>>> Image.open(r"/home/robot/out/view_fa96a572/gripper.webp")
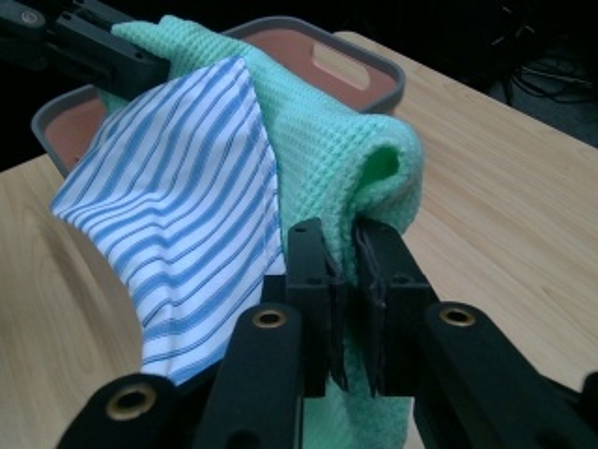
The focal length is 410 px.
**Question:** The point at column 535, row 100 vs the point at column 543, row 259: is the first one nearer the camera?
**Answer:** No.

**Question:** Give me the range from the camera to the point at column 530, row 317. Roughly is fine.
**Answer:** ~11 inches.

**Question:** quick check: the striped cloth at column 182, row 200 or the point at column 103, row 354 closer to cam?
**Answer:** The striped cloth at column 182, row 200.

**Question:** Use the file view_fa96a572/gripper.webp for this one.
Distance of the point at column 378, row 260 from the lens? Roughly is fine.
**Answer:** ~3 inches.

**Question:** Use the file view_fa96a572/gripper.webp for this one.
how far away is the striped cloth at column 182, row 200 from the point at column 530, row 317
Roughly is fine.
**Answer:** ~10 inches.

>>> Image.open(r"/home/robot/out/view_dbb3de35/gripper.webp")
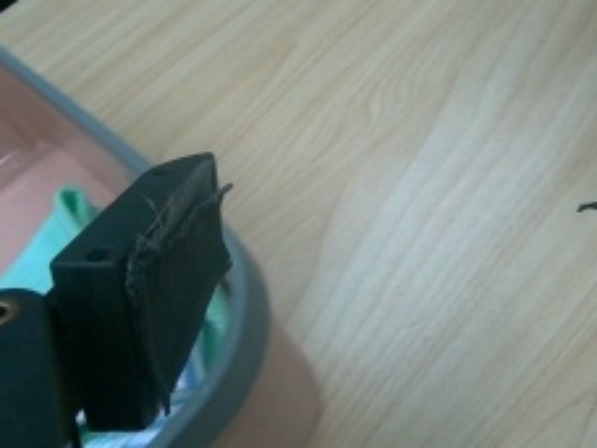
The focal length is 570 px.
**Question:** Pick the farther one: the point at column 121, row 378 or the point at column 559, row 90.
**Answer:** The point at column 559, row 90.

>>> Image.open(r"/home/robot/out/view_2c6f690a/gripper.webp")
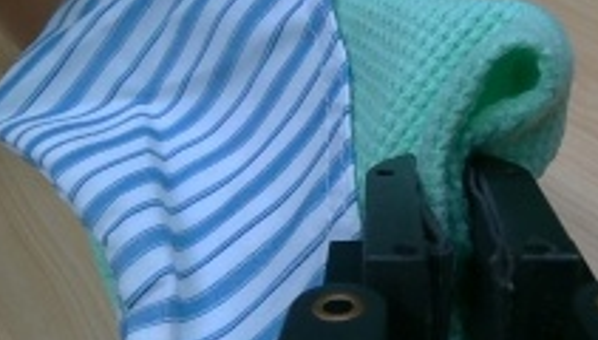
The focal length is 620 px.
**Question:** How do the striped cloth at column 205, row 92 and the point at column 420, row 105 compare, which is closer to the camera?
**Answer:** The point at column 420, row 105.

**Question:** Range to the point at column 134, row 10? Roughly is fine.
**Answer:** ~6 inches.

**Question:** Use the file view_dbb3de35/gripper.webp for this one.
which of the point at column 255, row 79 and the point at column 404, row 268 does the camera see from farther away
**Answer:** The point at column 255, row 79.

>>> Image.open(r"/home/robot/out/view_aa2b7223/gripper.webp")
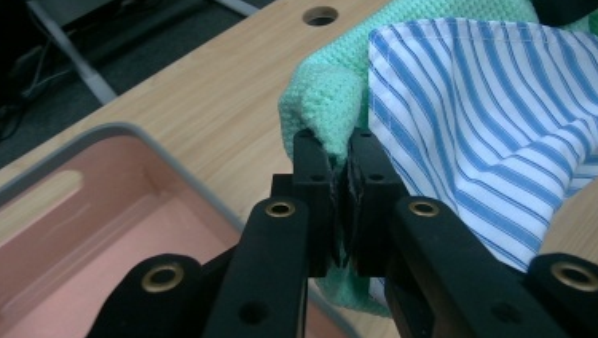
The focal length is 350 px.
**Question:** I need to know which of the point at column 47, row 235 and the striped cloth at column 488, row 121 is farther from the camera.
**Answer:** The point at column 47, row 235.

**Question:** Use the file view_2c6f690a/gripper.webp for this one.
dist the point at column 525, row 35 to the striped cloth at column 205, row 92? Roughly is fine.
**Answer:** ~4 inches.

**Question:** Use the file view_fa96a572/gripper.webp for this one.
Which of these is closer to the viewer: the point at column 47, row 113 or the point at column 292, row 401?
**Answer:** The point at column 292, row 401.

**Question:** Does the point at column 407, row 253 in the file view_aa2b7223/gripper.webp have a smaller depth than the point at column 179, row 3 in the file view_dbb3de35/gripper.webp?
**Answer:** Yes.

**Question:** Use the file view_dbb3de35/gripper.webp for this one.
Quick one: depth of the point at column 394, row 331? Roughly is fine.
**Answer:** ~9 inches.

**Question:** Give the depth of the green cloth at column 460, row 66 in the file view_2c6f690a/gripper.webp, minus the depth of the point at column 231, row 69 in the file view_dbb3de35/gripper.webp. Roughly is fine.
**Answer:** -10 inches.

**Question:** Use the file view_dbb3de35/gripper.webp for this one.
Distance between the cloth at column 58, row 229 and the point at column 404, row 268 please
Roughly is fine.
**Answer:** ~6 inches.

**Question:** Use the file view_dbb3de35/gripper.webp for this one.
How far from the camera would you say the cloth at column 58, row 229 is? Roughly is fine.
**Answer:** ~10 inches.

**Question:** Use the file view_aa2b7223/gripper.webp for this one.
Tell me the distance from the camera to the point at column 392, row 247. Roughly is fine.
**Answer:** ~3 inches.

